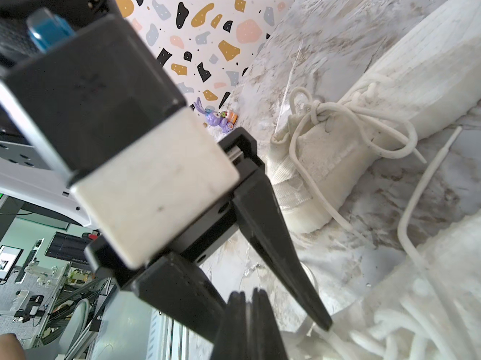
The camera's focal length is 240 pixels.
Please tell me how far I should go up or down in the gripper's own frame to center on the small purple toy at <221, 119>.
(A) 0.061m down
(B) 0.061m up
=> A
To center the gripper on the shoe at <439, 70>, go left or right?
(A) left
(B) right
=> B
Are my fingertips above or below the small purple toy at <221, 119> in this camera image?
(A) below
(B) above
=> A
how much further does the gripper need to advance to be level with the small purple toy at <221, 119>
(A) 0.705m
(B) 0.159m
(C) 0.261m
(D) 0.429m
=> D
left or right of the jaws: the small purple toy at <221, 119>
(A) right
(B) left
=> B
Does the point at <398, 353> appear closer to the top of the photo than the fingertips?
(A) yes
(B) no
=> B
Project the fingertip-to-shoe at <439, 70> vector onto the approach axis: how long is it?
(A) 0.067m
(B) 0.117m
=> B
